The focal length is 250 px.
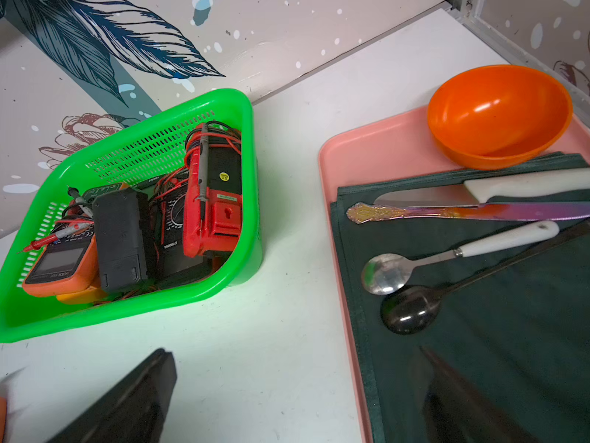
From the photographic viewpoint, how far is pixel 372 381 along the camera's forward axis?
0.22 meters

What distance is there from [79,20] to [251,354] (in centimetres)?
50.6

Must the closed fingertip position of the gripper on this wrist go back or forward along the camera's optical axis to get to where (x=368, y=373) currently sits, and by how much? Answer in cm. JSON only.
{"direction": "forward", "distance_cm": 13.3}

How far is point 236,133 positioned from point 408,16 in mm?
388

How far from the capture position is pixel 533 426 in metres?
0.18

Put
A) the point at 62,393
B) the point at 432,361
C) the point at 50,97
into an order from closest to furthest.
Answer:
the point at 432,361, the point at 62,393, the point at 50,97

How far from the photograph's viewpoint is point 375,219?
0.946 ft

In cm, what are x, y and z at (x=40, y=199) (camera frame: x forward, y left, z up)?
(37.8, 39.8, 3.1)

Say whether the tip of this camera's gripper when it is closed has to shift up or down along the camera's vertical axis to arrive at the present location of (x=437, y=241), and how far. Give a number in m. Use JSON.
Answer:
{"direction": "up", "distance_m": 0.031}

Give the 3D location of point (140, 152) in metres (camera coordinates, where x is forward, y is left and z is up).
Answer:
(0.394, 0.250, 0.104)

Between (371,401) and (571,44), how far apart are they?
1.539 ft

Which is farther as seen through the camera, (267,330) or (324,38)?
(324,38)

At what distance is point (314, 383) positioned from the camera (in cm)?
24.8

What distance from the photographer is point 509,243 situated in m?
0.23

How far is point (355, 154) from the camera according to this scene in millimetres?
340

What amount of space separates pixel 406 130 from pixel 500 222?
5.86 inches

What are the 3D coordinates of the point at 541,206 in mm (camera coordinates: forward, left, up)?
(240, -234, 13)

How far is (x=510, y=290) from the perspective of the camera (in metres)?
0.22

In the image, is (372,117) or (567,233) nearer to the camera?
(567,233)

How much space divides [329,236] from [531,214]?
19.3 cm

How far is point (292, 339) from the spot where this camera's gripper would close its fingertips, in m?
0.19

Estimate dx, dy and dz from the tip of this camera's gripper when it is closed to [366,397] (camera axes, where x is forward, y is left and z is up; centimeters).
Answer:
(13.0, -6.5, -9.7)

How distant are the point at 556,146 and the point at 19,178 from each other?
89.2cm

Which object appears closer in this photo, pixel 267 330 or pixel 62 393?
pixel 267 330

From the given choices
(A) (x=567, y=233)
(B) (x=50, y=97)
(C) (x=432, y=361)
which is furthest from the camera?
(B) (x=50, y=97)

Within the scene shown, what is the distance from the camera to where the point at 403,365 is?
0.23 metres

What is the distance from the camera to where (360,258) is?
27.8 cm
